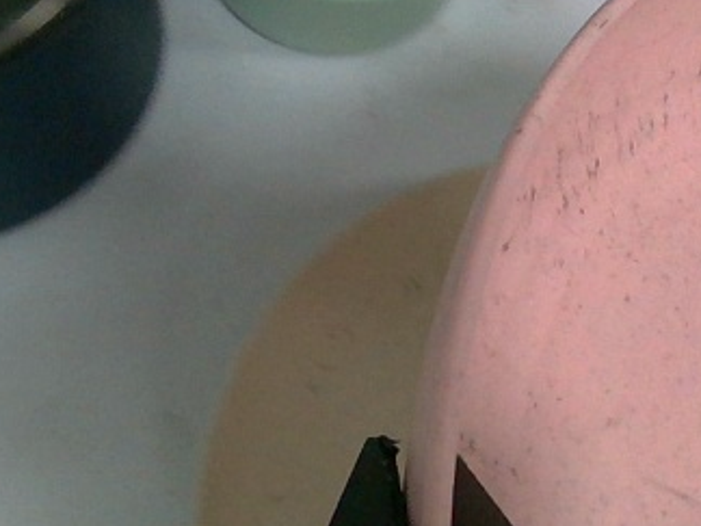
Less than 60 cm from the camera: is that where the spot at <345, 48> is? Yes
Find the distance between the spot at <124, 334> and the camera. I need it in centimeters. 26.5 cm
Give the depth of the spot at <57, 498> relative to the camera. I need it in centimeters. 24.0 cm
What depth would a depth sensor at the camera report for the spot at <193, 384>? I need it in centimeters. 25.9 cm
The spot at <535, 27> from the spot at <96, 414>, distance? I need it in centimeters. 21.7 cm
Which is farther from the spot the photo was taken from, the spot at <96, 414> or the spot at <535, 27>? The spot at <535, 27>
Under 70 cm from the camera, the spot at <252, 1>? Yes
what's the real distance the spot at <193, 384> to the spot at <124, 334>
I need it in centimeters. 2.8 cm
